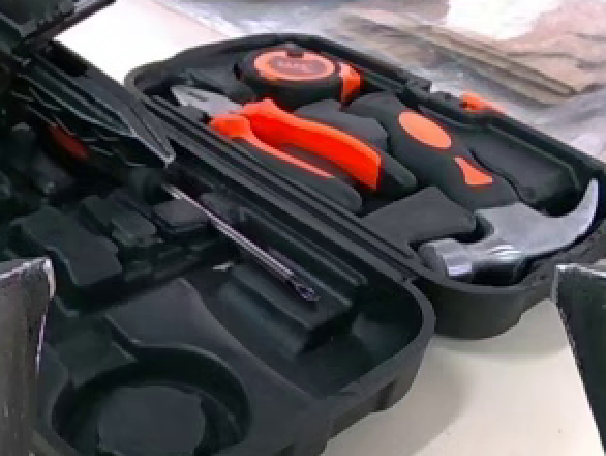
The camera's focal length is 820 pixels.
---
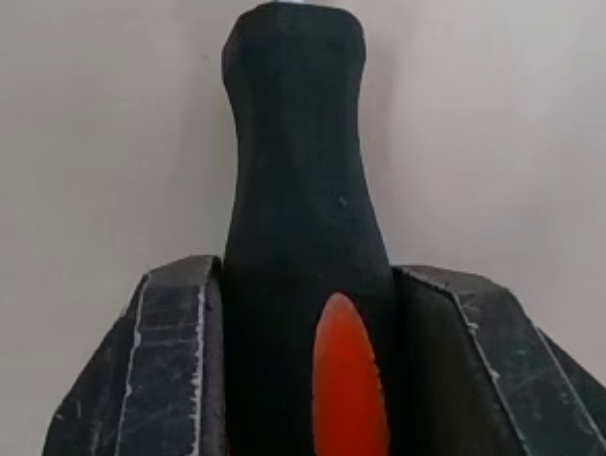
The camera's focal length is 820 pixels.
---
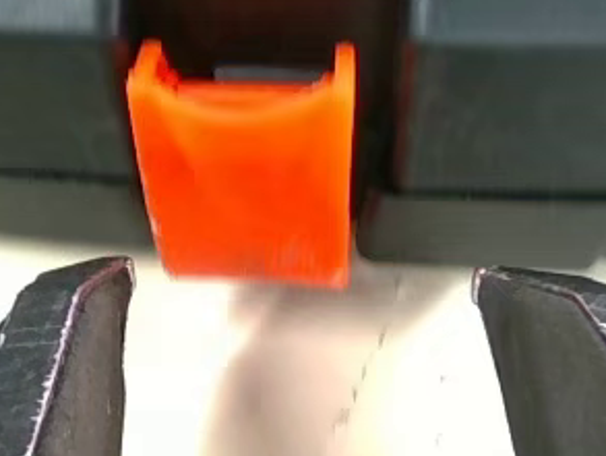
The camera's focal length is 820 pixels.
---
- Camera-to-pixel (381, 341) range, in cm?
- around 13.6 centimeters
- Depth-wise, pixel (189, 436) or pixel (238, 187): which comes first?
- pixel (238, 187)
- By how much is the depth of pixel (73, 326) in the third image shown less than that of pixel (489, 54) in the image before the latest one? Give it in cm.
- 4.3 centimeters
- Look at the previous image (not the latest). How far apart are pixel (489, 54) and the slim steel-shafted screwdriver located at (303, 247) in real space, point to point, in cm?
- around 4.7 centimeters
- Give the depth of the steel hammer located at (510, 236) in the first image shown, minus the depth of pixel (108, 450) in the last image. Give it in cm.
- 25.0 centimeters
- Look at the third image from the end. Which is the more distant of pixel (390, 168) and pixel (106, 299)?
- pixel (390, 168)
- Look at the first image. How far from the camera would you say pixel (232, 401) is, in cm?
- around 25.0 centimeters
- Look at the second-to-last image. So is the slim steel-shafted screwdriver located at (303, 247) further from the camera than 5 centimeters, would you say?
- yes
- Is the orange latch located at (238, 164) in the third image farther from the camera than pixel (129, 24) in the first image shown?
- no
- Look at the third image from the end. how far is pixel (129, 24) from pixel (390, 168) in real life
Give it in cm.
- around 29.7 centimeters
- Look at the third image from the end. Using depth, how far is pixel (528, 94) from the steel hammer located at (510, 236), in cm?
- around 19.1 centimeters
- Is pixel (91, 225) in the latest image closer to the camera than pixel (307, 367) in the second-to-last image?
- no
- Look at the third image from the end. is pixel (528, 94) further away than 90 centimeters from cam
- no
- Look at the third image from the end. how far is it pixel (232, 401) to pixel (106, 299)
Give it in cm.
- around 7.1 centimeters
